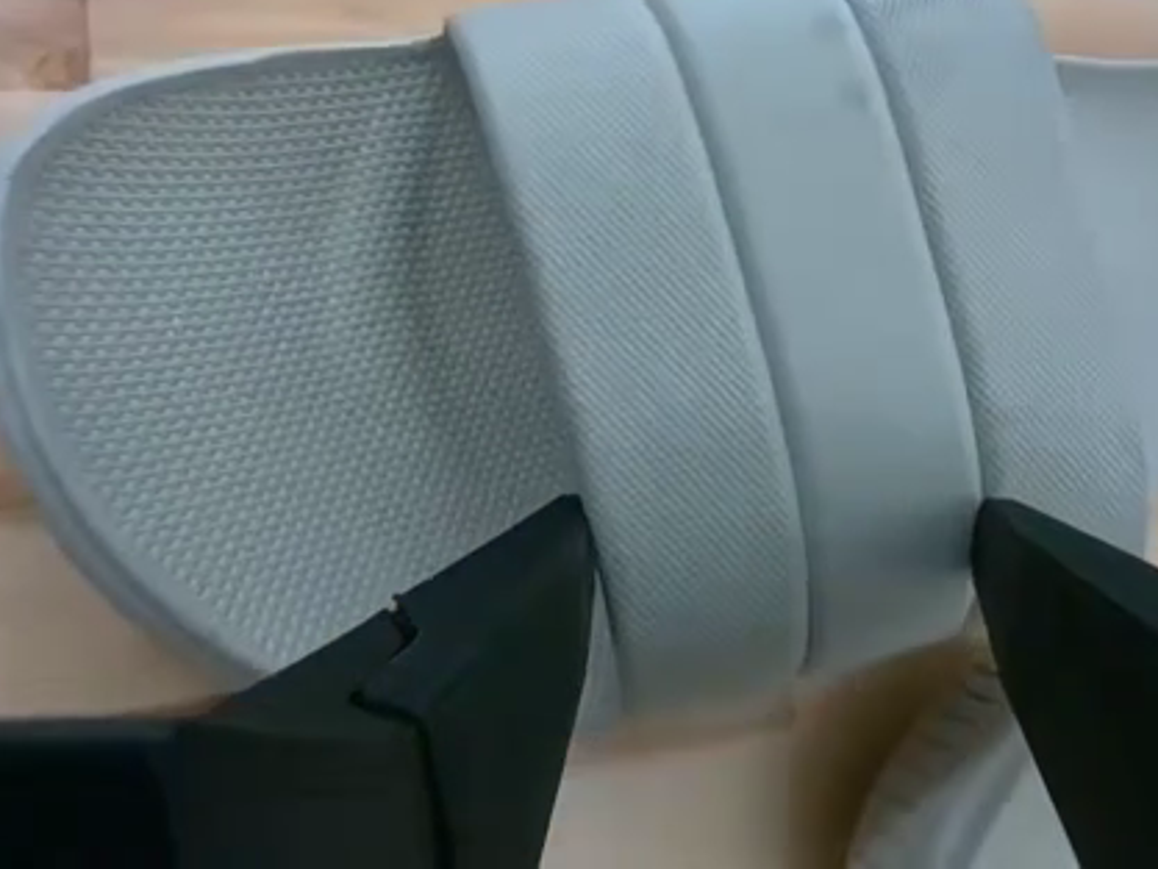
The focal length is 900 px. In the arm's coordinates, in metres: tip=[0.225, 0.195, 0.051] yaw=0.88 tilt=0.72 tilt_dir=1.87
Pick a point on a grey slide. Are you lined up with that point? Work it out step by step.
Grey slide: pixel (703, 245)
Spot straight below the gripper: (790, 535)
Error right in the picture ~ -0.014 m
Error up in the picture ~ 0.034 m
Picture right, in the arm's axes = (cos(yaw), sin(yaw)) = (cos(0.88), sin(0.88)) = (0.637, 0.771)
Picture up, in the arm's axes = (-sin(yaw), cos(yaw)) = (-0.771, 0.637)
Move = error right * picture right + error up * picture up = -0.014 * (0.637, 0.771) + 0.034 * (-0.771, 0.637) = (-0.035, 0.011) m
New position = tip + move = (0.225, 0.195) + (-0.035, 0.011) = (0.190, 0.206) m
Distance to move = sqrt((-0.035)**2 + 0.011**2) = 0.037 m
Lined up (within 0.02 m)? 0.037 >= 0.02, so no
